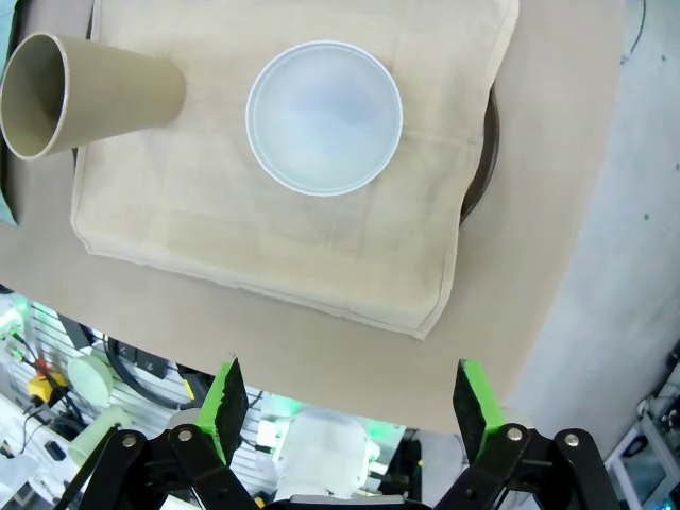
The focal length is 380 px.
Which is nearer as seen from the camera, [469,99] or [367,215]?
[469,99]

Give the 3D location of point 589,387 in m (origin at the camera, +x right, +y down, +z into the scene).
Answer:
(1.079, 0.542, 1.379)

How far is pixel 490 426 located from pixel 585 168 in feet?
0.985

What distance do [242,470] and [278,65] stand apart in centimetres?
75.9

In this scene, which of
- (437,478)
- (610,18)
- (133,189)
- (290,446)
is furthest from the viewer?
(437,478)

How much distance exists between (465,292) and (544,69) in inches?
8.62

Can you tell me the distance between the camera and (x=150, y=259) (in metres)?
0.381

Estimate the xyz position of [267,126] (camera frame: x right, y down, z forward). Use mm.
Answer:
(-59, -109, 292)

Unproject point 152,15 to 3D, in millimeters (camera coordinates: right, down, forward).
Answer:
(-186, -244, 293)

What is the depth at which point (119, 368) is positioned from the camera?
652 mm

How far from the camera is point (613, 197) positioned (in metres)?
1.106

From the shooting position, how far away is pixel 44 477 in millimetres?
842

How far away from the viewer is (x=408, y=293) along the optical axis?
0.342m

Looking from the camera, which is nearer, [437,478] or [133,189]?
[133,189]

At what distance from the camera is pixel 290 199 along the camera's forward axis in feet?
1.123

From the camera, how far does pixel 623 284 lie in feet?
3.952

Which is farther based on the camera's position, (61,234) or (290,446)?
(290,446)

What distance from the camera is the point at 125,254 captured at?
38.7cm

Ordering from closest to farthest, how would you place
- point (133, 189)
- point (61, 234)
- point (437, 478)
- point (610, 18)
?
point (610, 18) < point (133, 189) < point (61, 234) < point (437, 478)

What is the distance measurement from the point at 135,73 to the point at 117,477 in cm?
26.2

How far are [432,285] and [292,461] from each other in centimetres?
36.7

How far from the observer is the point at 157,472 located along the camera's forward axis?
0.277 feet

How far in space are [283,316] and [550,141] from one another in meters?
0.308
